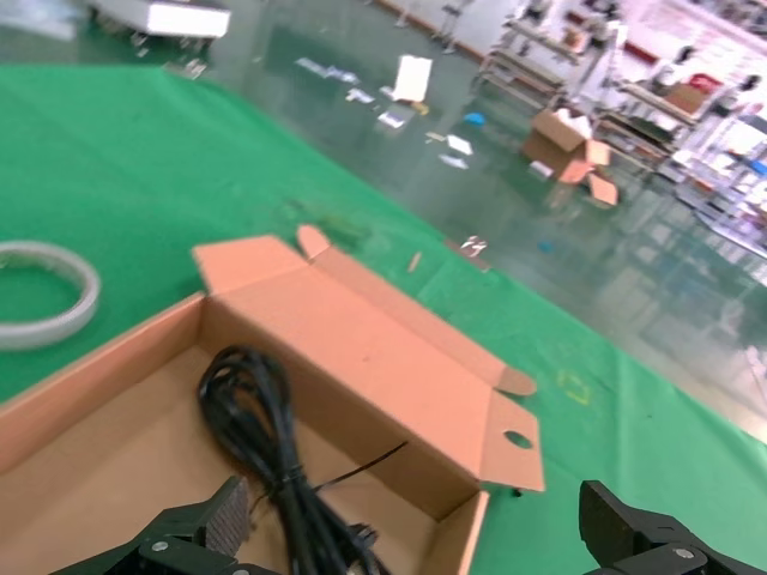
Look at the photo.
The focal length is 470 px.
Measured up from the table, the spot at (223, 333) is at 26 mm.
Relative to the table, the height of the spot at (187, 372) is 0 mm.
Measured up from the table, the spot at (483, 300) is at 0 mm.
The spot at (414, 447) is 44 mm above the table.
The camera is 296 mm above the table.
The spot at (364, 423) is 35 mm above the table.
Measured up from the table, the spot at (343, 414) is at 30 mm.
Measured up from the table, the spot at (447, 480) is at 38 mm.
